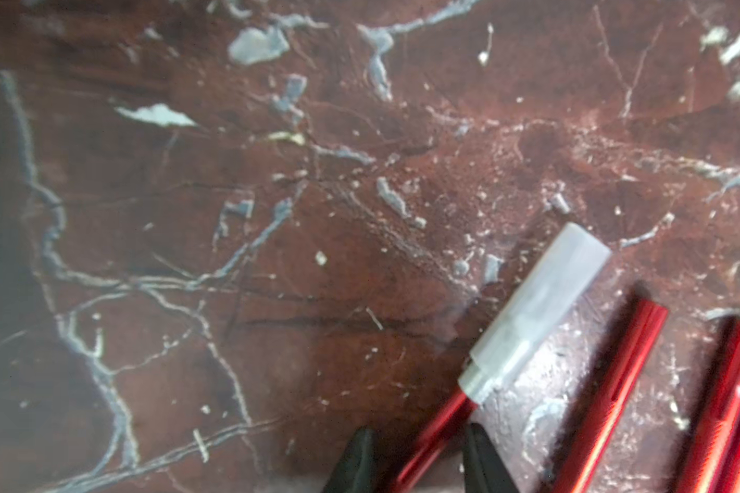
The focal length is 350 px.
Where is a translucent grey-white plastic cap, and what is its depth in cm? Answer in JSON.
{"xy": [570, 264], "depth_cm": 9.2}
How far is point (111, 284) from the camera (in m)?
0.09
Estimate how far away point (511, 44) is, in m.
0.08
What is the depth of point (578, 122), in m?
0.09
